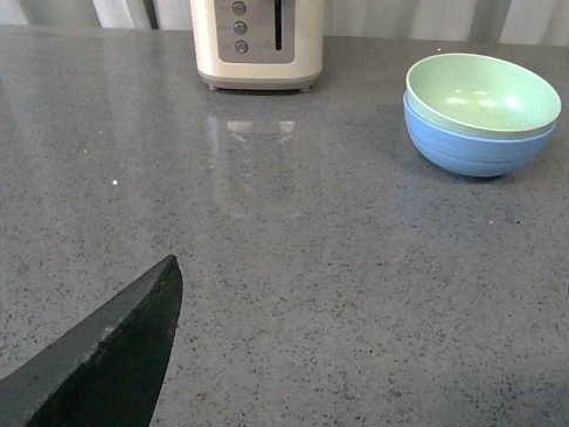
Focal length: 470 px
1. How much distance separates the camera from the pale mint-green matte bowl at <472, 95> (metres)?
0.489
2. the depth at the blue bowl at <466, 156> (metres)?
0.394
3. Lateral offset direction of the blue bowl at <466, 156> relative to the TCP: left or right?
right
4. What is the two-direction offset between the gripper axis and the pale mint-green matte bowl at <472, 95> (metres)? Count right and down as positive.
[0.144, 0.103]
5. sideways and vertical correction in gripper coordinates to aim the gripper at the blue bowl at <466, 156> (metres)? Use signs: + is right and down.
[0.109, 0.114]
